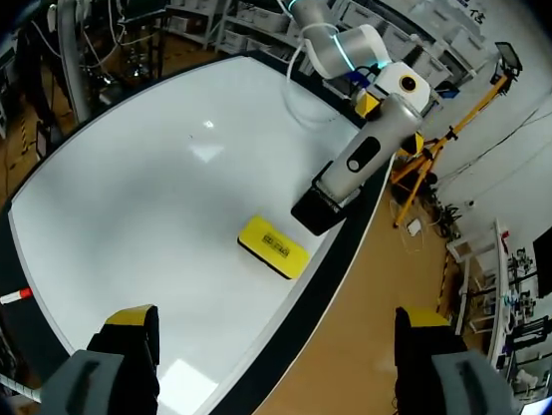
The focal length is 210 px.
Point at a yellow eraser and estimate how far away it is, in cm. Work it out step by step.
Location: (259, 238)
Edge pixels: (245, 227), (303, 269)
Size in the image = sqrt((303 - 245)**2 + (269 - 227)**2) = 72 px
True size ~ 11.0 cm
Distance from the camera = focal length * true size / size in the image = 210 * 11.0 / 72 = 32.1 cm
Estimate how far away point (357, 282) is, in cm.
128.6
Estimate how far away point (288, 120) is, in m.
0.493
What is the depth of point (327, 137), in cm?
51.6
